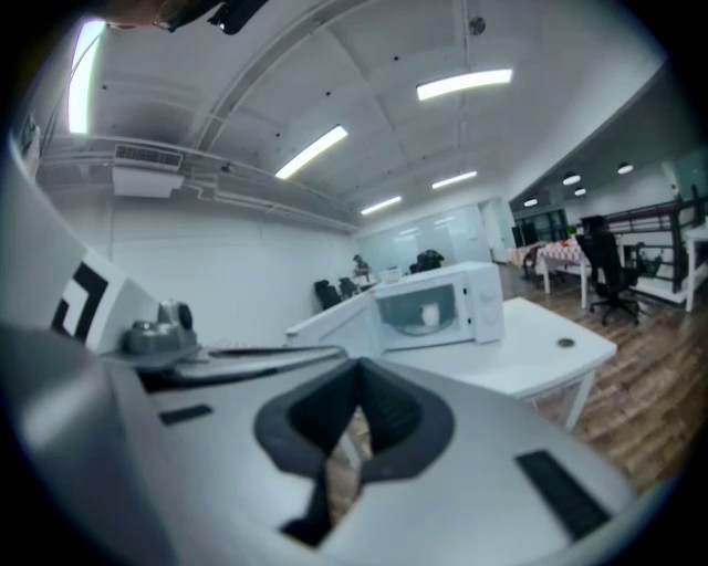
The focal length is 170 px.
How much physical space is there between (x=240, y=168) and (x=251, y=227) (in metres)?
1.172

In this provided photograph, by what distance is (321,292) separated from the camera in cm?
365.1

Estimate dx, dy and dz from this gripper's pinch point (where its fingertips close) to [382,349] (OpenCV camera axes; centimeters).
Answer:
(10.1, 21.2, 48.0)

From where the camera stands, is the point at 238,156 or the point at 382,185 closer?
the point at 238,156

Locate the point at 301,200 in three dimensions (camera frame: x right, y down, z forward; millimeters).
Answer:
(-1458, -2060, 4032)

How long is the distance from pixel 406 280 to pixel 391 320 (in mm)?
256

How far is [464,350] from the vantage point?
459 millimetres

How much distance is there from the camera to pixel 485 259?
4.369 meters

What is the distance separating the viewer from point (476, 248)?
4.470 m

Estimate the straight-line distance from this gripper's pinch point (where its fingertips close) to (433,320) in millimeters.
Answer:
598

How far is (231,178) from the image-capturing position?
2471 mm

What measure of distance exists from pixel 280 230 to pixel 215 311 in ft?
7.346

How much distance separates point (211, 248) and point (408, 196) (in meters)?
5.792

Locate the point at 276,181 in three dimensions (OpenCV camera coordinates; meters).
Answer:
(-1.870, -2.245, 3.315)

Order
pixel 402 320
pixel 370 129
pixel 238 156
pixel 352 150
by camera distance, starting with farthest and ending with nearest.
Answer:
pixel 352 150 → pixel 370 129 → pixel 238 156 → pixel 402 320

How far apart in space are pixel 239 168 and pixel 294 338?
12.047 ft

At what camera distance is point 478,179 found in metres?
4.106

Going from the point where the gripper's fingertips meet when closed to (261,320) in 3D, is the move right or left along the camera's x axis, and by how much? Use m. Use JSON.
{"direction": "left", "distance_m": 1.776}

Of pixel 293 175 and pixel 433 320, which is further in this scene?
pixel 293 175

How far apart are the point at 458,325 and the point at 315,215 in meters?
4.159

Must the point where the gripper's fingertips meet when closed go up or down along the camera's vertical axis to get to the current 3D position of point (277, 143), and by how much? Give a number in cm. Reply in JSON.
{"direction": "up", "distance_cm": 249.9}

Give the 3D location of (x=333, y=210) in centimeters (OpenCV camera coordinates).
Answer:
(-76.2, -223.6, 520.0)

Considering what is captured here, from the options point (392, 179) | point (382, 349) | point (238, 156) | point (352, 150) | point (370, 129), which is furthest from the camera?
point (392, 179)

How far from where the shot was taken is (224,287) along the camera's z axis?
2359mm

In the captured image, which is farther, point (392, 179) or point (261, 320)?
point (392, 179)

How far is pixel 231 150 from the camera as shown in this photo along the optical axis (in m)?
2.093

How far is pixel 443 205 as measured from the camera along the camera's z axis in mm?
4837
